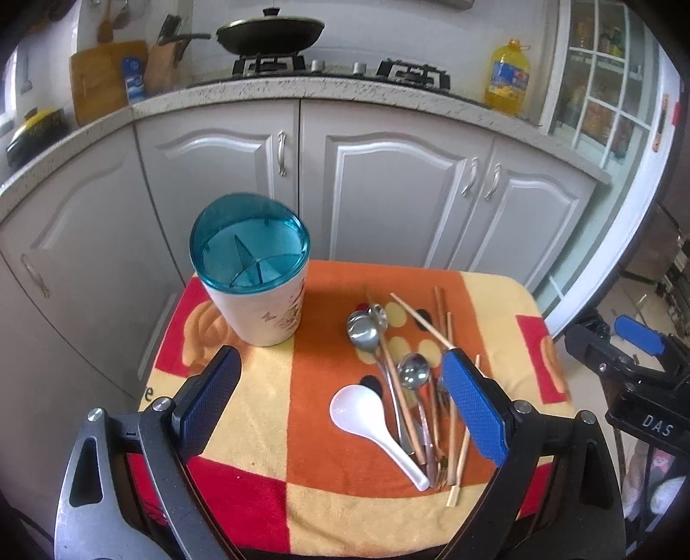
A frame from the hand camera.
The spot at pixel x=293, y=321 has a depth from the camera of 0.299 m.
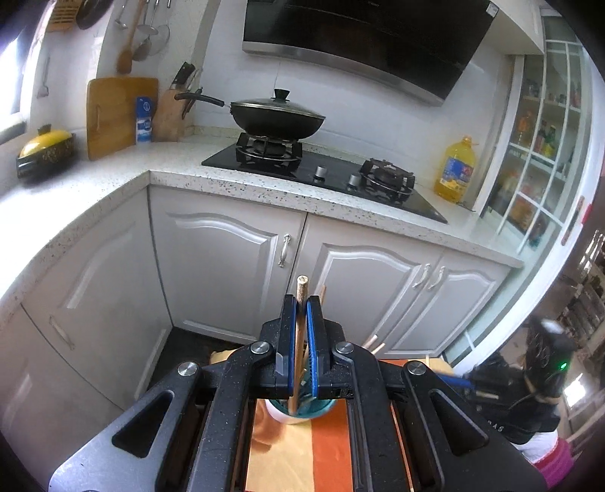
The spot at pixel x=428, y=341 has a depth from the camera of 0.929 m.
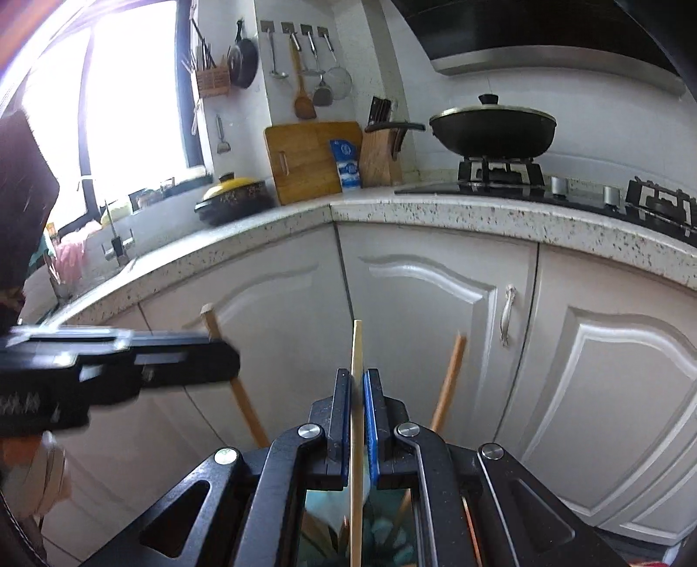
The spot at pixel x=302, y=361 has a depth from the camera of 0.675 m.
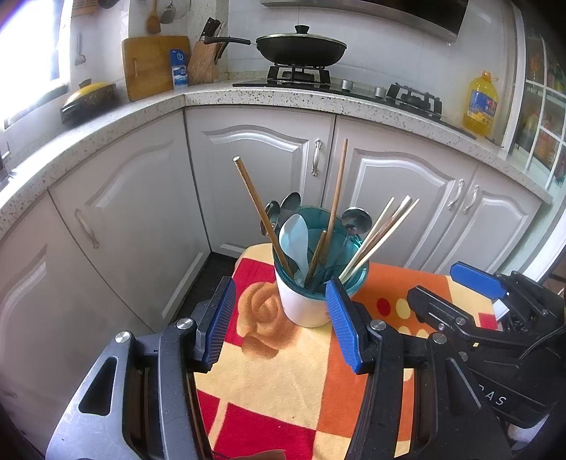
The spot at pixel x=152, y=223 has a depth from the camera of 0.568 m.
